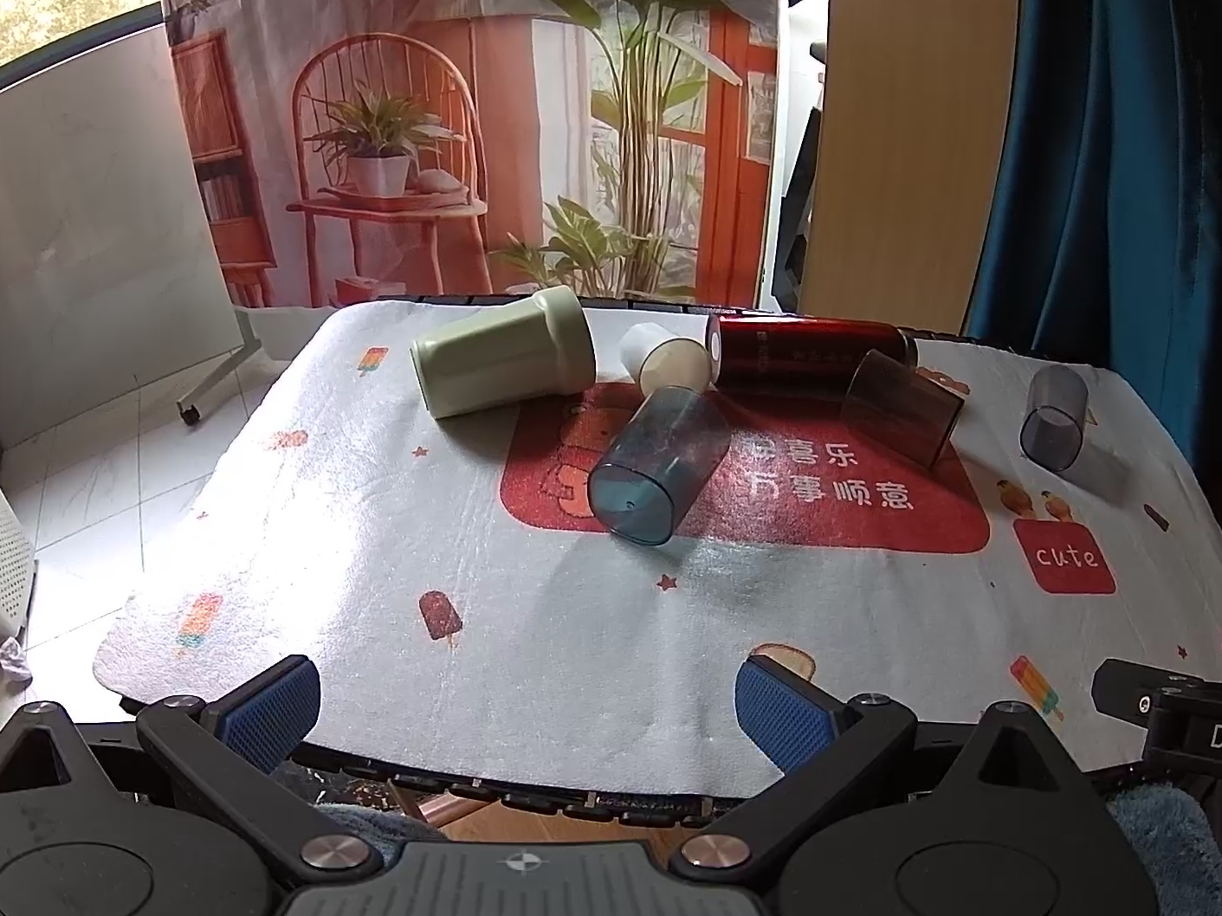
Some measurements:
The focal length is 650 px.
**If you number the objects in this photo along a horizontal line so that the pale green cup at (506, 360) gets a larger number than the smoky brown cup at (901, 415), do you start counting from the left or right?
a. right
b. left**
a. right

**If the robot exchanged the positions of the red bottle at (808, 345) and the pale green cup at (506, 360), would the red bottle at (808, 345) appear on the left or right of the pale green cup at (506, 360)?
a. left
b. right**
a. left

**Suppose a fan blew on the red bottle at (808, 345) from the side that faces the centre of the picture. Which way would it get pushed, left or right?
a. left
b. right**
b. right

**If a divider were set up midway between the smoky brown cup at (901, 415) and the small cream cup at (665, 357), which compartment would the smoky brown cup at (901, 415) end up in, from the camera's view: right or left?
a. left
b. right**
b. right

